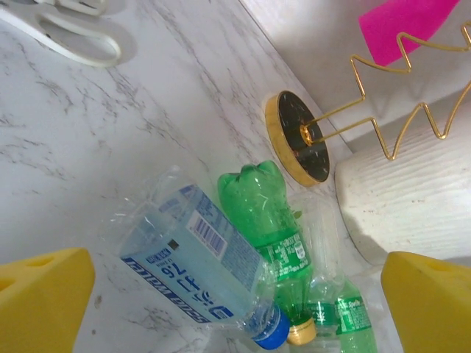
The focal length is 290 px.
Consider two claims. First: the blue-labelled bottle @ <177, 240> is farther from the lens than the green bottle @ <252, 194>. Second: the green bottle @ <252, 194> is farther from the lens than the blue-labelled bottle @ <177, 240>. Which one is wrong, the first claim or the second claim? the first claim
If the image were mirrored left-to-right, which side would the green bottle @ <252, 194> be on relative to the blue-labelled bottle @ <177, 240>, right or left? left
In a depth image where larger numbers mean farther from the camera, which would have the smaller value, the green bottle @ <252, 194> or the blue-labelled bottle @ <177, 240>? the blue-labelled bottle
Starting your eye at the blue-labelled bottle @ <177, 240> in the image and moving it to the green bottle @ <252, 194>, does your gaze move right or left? right
